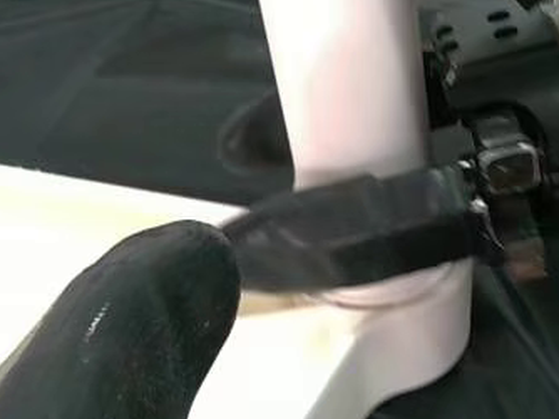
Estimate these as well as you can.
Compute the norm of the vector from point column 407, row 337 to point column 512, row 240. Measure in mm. About 52 mm, straight-line.
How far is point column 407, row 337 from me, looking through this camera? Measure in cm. Around 19.0 cm.
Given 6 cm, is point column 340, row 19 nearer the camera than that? no
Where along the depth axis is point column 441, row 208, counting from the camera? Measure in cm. Point column 441, row 208 sits about 14.5 cm away.
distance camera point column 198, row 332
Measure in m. Point column 198, row 332 sits about 0.088 m away.
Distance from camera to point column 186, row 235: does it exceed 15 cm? no
